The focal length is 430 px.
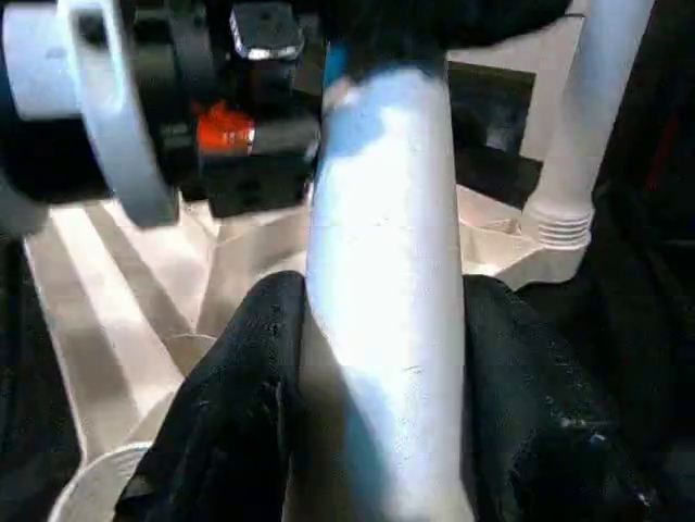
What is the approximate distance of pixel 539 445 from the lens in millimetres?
63

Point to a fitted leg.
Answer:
(596, 110)

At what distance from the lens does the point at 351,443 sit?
0.256ft

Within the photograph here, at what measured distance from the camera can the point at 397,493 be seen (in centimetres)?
7.3

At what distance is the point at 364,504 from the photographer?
0.07 metres

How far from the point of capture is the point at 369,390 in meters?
0.08
